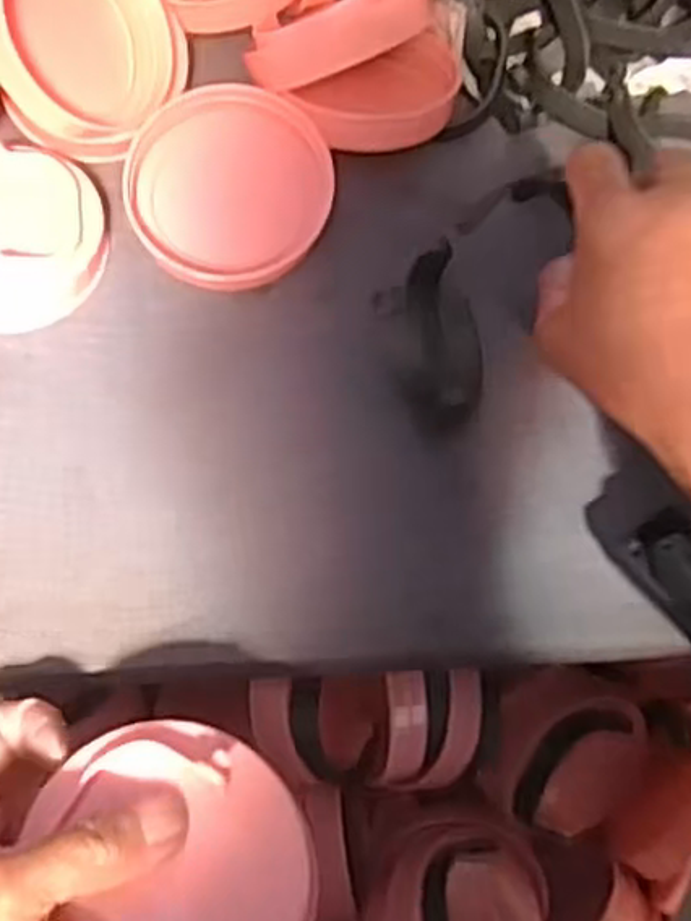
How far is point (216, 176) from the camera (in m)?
0.50
